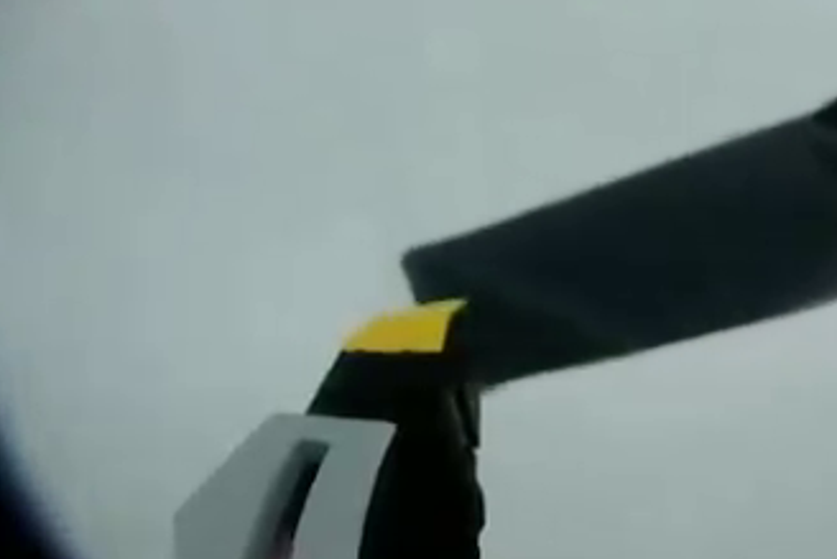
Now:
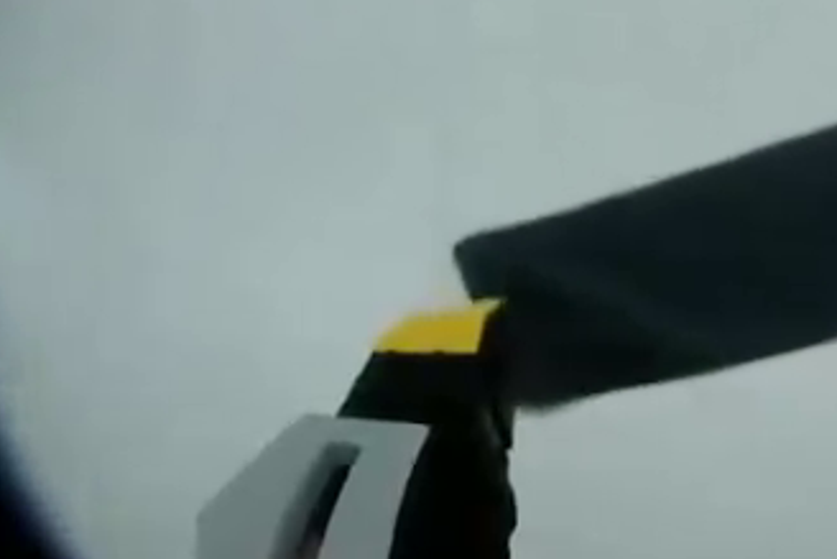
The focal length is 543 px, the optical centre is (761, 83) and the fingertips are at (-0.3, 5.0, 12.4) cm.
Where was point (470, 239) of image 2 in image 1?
[417, 249]
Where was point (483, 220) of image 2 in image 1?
[428, 232]
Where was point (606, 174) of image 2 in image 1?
[535, 190]
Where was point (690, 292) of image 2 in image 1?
[610, 288]
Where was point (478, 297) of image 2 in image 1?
[427, 300]
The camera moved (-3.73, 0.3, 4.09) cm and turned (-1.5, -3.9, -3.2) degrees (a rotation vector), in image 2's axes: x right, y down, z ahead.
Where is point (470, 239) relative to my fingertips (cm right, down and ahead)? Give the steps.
Match in image 1: (417, 249)
Lens distortion: too large to triangulate
Depth by eye ≈ 22.3 cm
Right of the camera ≈ -13.8 cm
Down from the camera ≈ 7.4 cm
From the fingertips = (right, down, depth) - fingertips = (-13.8, 7.4, 22.3) - (-0.3, 5.0, 12.4) = (-13.5, 2.4, 9.9) cm
Is that point where the fingertips would close? no
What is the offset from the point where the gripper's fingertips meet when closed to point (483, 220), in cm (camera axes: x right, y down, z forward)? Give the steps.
Match in image 1: (428, 232)
Lens distortion: too large to triangulate
Depth by eye ≈ 23.3 cm
Right of the camera ≈ -13.5 cm
Down from the camera ≈ 6.7 cm
From the fingertips = (right, down, depth) - fingertips = (-13.5, 6.7, 23.3) - (-0.3, 5.0, 12.4) = (-13.2, 1.7, 10.9) cm
Is that point where the fingertips would close? no
